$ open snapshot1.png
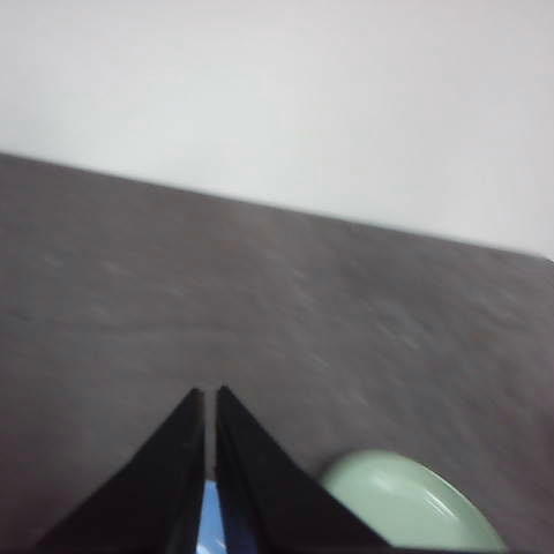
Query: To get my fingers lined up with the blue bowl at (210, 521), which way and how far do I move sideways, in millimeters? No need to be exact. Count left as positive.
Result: 1
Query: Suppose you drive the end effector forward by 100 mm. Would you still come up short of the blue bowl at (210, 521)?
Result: Yes.
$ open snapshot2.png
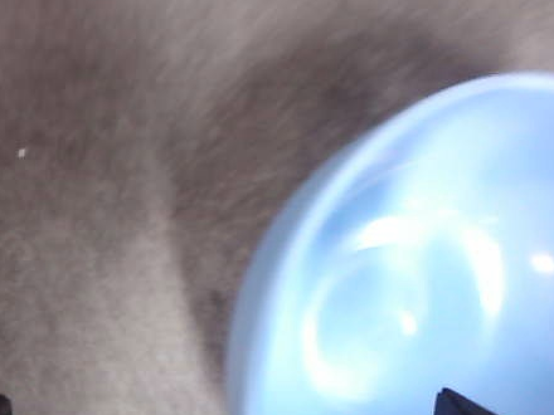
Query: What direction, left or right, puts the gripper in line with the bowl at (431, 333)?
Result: right
